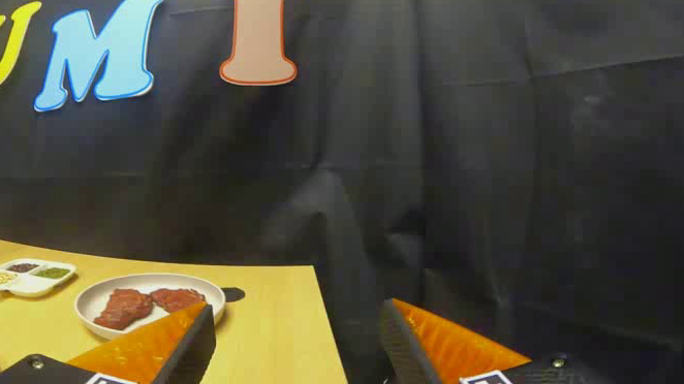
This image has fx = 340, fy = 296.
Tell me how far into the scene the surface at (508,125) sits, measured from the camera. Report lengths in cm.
58cm
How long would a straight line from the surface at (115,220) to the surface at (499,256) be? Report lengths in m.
0.80m
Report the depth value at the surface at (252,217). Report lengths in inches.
26in
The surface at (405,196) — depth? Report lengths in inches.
27in
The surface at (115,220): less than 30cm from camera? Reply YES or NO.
NO
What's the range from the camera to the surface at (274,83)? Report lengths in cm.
64cm
